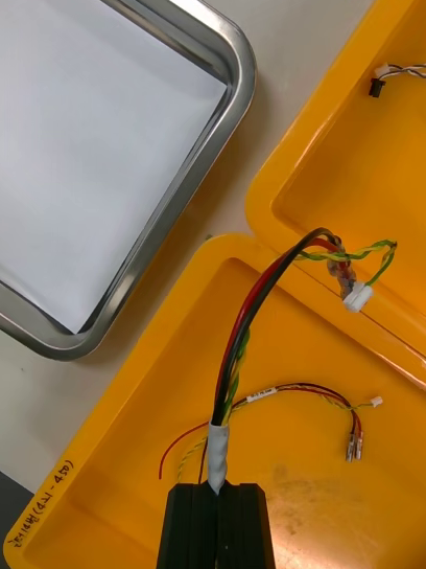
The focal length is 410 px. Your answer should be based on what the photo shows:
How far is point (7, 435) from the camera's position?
360 millimetres

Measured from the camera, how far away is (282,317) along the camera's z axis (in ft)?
1.014

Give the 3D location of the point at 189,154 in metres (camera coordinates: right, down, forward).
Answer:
(-0.016, -0.091, 0.292)

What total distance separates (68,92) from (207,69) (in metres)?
0.100

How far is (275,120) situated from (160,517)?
13.22 inches

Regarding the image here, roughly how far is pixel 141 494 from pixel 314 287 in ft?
0.804

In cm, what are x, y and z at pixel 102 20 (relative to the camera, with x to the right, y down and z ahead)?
(-7.5, -17.9, 28.3)

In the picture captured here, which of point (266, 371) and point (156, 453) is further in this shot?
point (156, 453)

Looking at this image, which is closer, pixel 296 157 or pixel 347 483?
pixel 296 157

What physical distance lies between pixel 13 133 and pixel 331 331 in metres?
0.276

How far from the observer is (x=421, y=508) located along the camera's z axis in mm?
326

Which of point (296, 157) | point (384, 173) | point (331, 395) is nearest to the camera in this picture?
point (296, 157)

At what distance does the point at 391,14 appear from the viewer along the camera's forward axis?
0.207m

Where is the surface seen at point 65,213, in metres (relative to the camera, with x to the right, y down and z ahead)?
(-0.110, -0.053, 0.311)

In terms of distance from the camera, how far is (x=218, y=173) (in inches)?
11.71

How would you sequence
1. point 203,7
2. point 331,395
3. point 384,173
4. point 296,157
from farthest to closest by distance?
1. point 331,395
2. point 384,173
3. point 203,7
4. point 296,157

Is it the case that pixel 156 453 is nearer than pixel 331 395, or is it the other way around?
pixel 331 395

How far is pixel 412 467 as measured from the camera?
0.320 meters

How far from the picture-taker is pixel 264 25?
0.902 feet

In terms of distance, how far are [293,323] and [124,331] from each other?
133mm

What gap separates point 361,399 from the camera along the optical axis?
0.314 m

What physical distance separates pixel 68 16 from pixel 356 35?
19.6cm

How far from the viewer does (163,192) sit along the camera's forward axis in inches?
11.81
